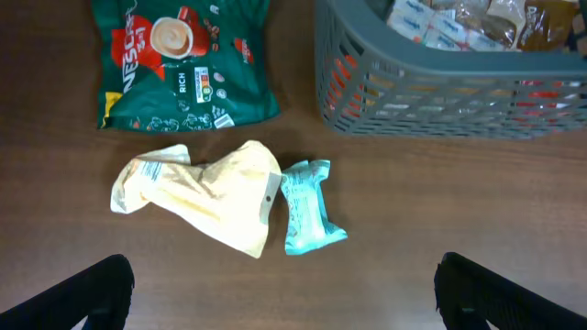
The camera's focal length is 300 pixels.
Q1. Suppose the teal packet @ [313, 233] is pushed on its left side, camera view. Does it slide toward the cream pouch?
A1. No

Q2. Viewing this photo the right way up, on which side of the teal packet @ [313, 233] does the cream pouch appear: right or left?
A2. Left

